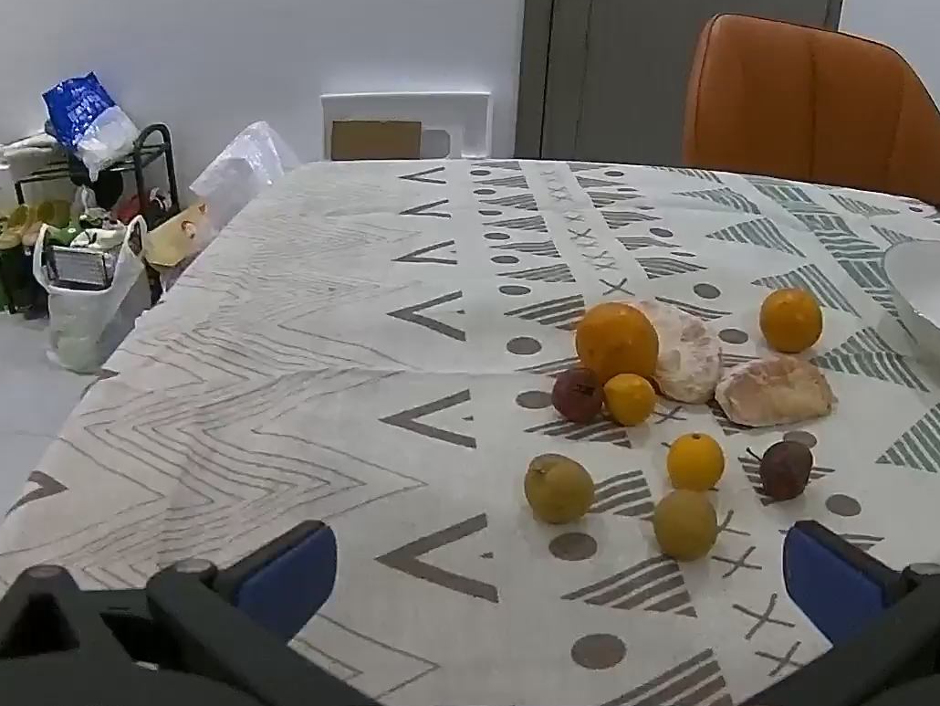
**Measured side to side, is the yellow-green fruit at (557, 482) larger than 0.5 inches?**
Yes.

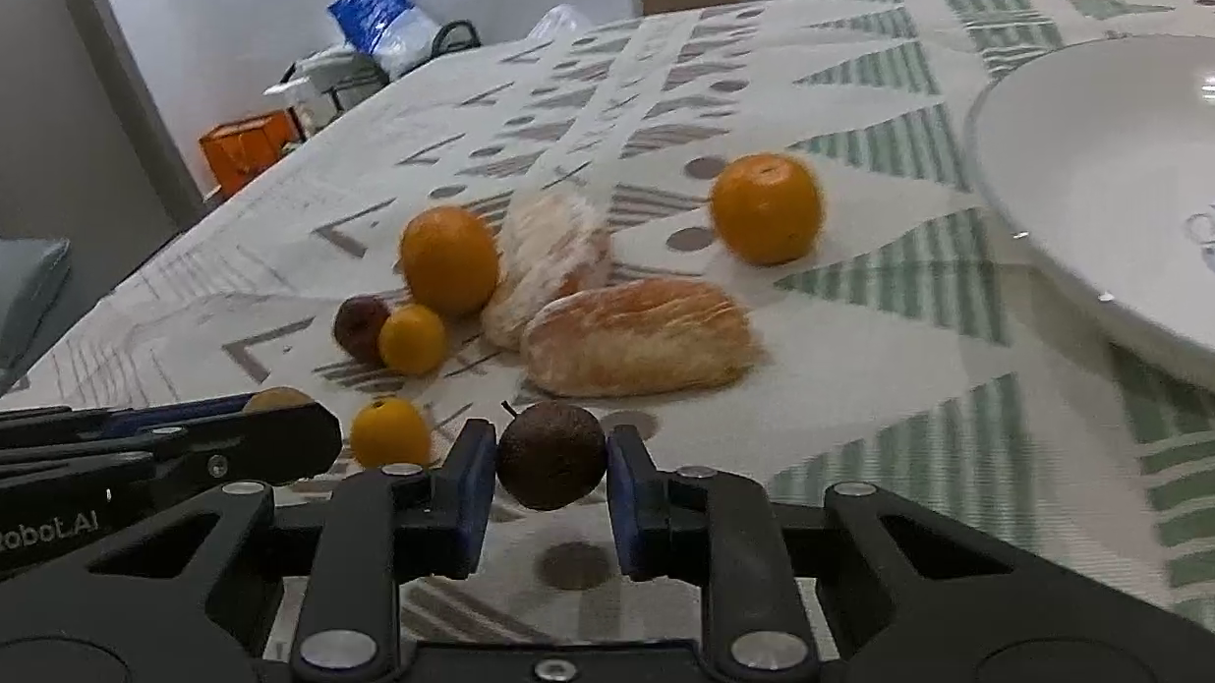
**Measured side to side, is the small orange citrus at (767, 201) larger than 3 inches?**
No.

